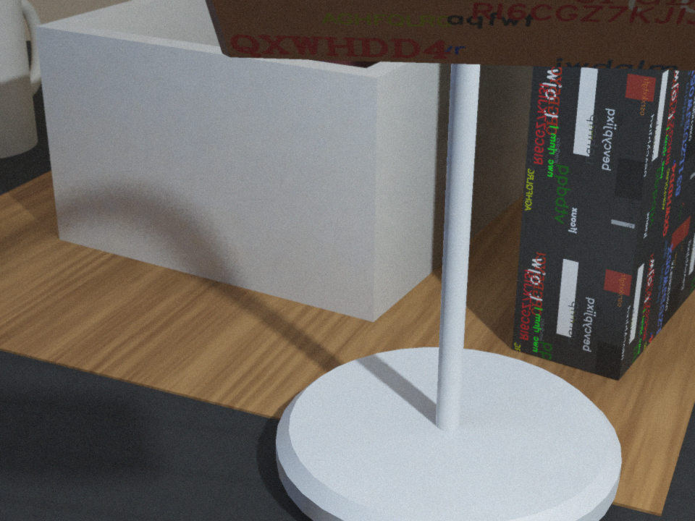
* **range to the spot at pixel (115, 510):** 40.0 centimetres
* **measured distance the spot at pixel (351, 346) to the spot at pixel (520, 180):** 21.7 centimetres
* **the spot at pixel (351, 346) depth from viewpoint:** 50.9 centimetres
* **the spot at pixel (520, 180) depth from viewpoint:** 67.7 centimetres
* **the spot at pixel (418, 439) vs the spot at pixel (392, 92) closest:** the spot at pixel (418, 439)
